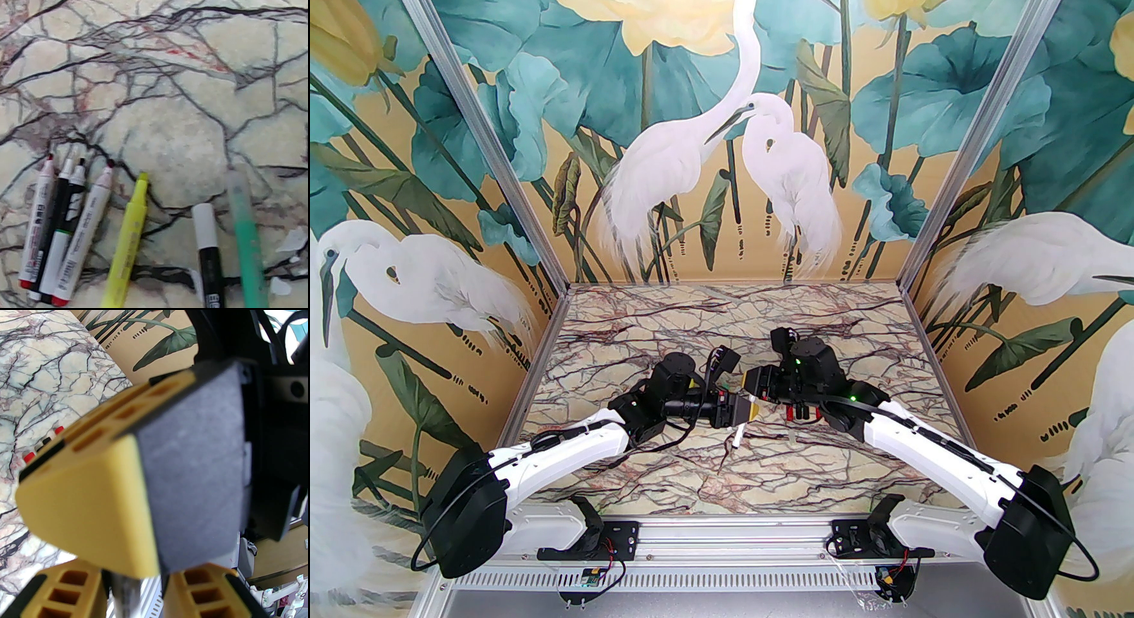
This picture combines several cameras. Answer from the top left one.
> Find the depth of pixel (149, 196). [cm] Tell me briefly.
Roughly 34.1 cm from the viewpoint.
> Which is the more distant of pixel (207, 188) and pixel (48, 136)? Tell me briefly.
Pixel (48, 136) is deeper.
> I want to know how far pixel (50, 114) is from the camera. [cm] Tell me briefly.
I'd say 44.5 cm.
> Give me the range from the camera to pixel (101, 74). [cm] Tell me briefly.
41.8 cm from the camera.
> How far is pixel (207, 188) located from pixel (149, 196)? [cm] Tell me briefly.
Just about 5.2 cm.
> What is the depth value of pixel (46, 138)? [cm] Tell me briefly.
It's roughly 43.8 cm from the lens.
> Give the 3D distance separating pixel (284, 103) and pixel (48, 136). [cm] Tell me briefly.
About 24.5 cm, straight-line.
